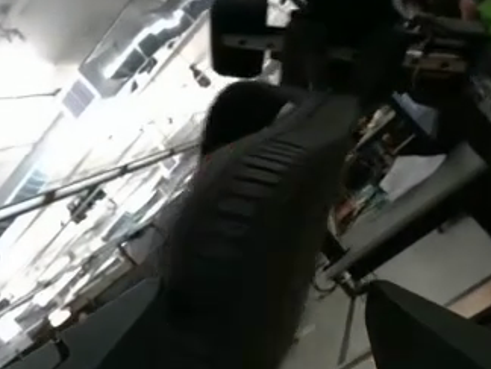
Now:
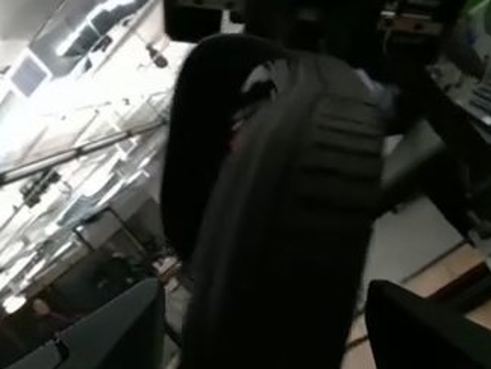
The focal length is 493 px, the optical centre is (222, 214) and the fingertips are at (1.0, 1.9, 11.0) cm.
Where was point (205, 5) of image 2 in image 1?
[248, 45]
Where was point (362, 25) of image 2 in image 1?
[389, 64]
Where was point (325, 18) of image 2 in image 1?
[356, 58]
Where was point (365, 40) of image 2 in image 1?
[395, 75]
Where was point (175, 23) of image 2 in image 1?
[220, 60]
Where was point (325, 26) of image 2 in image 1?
[355, 65]
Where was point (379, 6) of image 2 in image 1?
[404, 49]
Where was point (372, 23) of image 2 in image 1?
[398, 63]
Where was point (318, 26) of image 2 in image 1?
[349, 65]
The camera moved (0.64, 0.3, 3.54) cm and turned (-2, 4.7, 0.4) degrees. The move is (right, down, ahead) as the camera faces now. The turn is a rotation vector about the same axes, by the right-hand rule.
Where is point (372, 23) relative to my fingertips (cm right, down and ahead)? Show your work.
Same point in image 1: (398, 63)
Lens distortion: small
Without the rotation = (398, 63) rotated by (2, -4.7, -0.4) degrees = (354, 47)
Parallax in y = 47 - 23 = 24 px
Pixels from centre = 47 - 214 = -167 px
Depth = (focal length · move down - pixels from centre · move ahead) / parallax = (493 · 0.3 - (-167) · 3.54) / 24 = (147.9 - (-591.18)) / 24 = 739.08 / 24 = 30.8 cm
Right of the camera = (x - centre x) · depth / focal length = (372 - 222) · 30.8 / 493 = 9.4 cm
Down from the camera = (y - centre y) · depth / focal length = (23 - 214) · 30.8 / 493 = -11.9 cm
From the fingertips = (right, down, depth) - fingertips = (9.4, -11.9, 30.8) - (1.0, 1.9, 11.0) = (8.4, -13.8, 19.8) cm
Is that point where the fingertips would close? no
